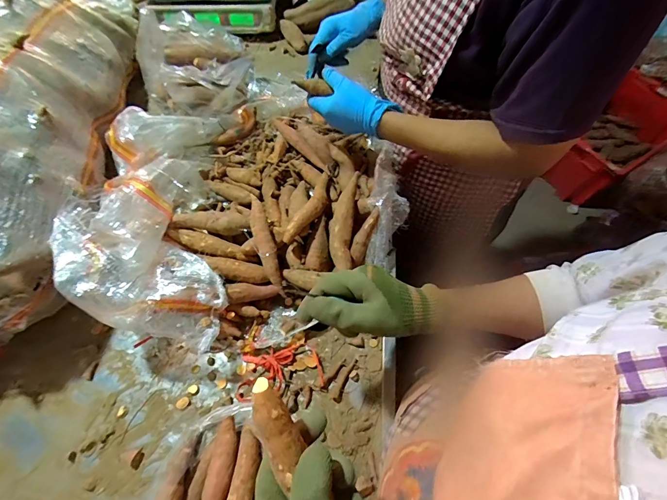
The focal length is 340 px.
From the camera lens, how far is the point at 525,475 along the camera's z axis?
0.196 meters

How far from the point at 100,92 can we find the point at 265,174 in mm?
352

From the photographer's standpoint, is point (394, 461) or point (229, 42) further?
point (229, 42)

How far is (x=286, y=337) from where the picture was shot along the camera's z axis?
52.4cm

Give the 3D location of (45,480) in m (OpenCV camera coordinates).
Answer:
(-0.385, 0.308, 0.458)

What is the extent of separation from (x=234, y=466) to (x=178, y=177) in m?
0.450

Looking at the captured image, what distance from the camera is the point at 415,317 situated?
0.352 meters

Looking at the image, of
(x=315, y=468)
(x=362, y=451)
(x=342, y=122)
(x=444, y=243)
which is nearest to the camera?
(x=315, y=468)

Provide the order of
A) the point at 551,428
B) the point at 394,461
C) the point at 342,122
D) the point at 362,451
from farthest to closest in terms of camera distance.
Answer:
the point at 342,122 > the point at 362,451 > the point at 394,461 > the point at 551,428

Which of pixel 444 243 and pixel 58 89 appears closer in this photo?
pixel 58 89

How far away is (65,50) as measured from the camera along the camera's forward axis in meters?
0.636

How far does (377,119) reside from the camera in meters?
0.523

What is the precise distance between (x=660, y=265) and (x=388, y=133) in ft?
1.225

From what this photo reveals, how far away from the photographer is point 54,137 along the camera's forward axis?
52.1 cm

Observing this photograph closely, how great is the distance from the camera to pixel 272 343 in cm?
51.6

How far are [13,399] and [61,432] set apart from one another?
0.321 feet

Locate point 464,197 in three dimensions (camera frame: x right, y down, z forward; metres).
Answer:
(0.239, -0.096, 0.622)

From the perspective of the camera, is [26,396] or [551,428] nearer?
[551,428]

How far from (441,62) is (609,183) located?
1403mm

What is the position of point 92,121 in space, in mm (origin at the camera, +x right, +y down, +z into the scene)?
(-434, -232, 618)

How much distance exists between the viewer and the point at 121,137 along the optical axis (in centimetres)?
58.8

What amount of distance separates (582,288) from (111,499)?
61.8cm

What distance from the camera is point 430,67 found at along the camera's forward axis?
484mm
